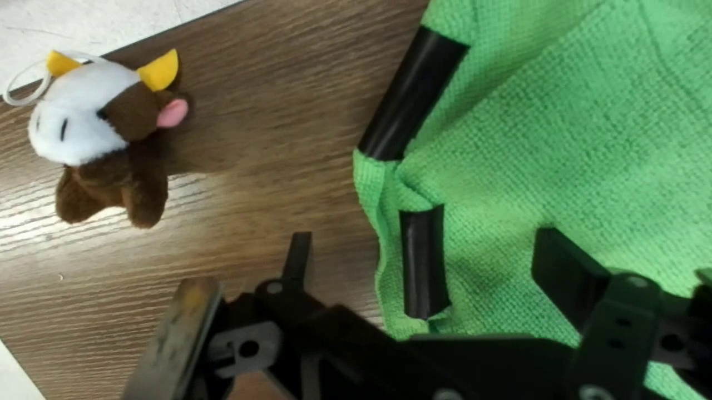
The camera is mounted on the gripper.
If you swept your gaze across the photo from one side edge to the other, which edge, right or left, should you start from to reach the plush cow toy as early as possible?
left

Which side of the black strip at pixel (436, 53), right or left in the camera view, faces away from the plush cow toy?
right

